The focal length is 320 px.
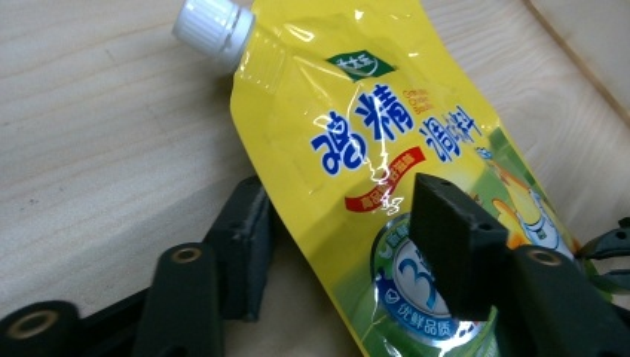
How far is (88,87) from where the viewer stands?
0.11m

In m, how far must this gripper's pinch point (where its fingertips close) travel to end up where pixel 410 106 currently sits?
0.04

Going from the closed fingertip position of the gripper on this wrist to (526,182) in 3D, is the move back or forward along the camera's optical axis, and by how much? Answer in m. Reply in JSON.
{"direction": "forward", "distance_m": 0.034}

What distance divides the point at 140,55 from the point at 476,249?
128 mm

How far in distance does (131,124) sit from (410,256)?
99 mm

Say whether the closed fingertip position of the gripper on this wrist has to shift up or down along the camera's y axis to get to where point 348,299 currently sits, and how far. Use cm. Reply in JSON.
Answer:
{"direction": "down", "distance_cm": 2.5}

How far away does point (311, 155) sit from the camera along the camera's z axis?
3.62 inches

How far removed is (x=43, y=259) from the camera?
0.284ft

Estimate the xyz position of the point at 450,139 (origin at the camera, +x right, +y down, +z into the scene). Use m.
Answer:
(0.050, -0.014, 0.117)

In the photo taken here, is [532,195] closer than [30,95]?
No

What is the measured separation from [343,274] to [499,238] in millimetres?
38

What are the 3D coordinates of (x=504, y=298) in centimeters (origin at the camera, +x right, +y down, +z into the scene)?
(4.0, 2.5, 6.7)

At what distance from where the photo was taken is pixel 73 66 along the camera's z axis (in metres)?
0.11

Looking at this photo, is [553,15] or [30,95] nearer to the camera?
[30,95]

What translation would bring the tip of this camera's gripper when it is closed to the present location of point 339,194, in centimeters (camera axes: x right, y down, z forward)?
(-0.3, -0.2, -2.2)

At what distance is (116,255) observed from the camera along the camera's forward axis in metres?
0.09

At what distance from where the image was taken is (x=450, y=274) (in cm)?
7.6

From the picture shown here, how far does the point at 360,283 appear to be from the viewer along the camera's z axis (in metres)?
0.09

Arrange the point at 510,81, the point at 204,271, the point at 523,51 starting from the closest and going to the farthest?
the point at 204,271
the point at 510,81
the point at 523,51

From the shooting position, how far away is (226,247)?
67 millimetres

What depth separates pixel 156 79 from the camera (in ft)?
0.39

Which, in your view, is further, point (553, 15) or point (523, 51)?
point (553, 15)

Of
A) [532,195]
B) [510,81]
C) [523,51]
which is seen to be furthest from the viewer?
[523,51]

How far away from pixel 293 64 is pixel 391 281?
0.07 meters

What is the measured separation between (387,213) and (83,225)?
0.288 ft

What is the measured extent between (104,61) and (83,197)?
0.05 metres

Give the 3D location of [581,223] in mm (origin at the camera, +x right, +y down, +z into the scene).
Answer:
(156, 27, 185)
